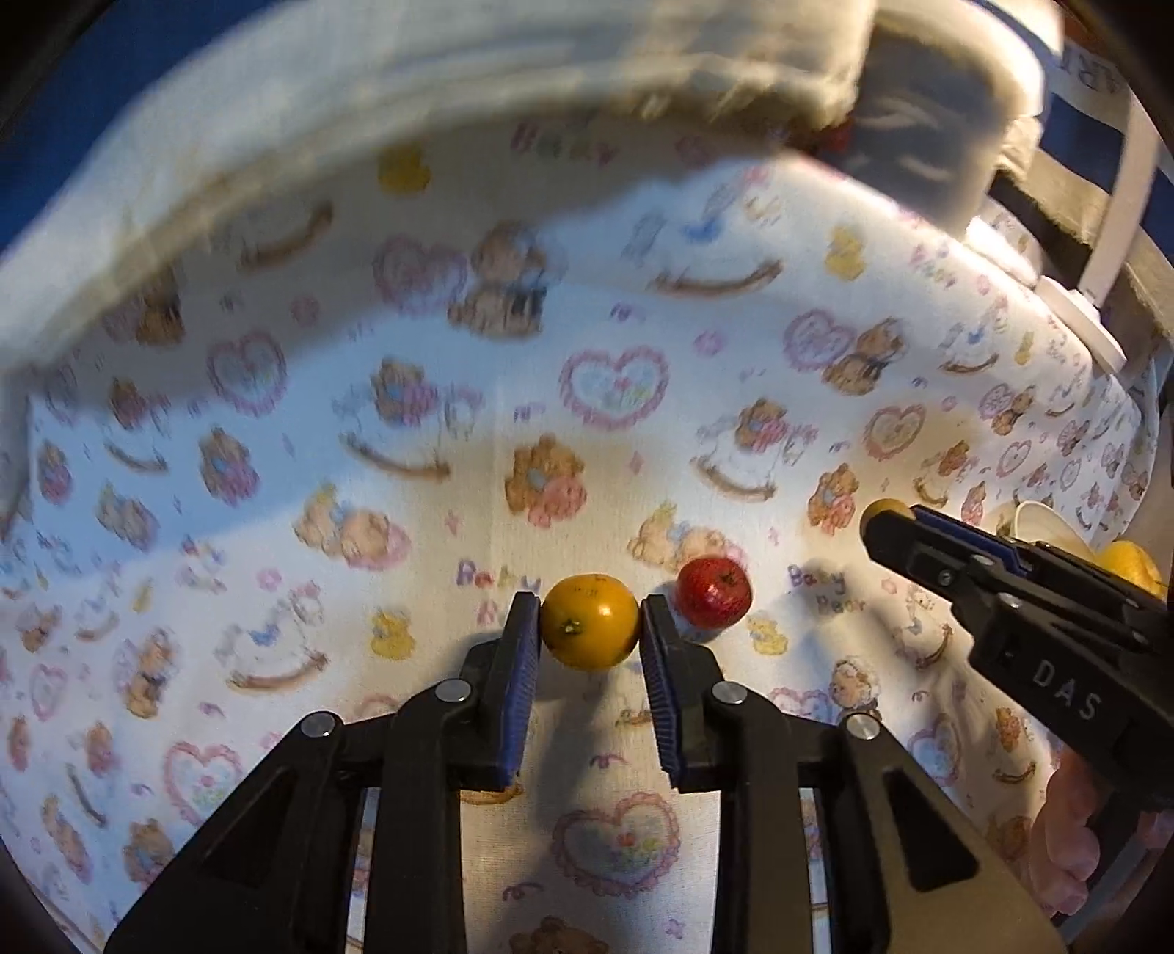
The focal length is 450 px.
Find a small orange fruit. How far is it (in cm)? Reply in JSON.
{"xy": [591, 621], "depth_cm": 11.0}
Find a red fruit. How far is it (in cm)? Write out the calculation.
Pixel: (715, 591)
Edge pixels: (713, 555), (713, 630)
Size in pixels = 630 - 555 = 75 px
True size: about 2.5 cm
Depth = focal length * true size / size in pixels = 450 * 2.5 / 75 = 15.0 cm
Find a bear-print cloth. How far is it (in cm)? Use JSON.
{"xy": [610, 310], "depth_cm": 12.6}
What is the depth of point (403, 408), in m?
0.14
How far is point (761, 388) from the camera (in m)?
0.15
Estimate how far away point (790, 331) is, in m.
0.13
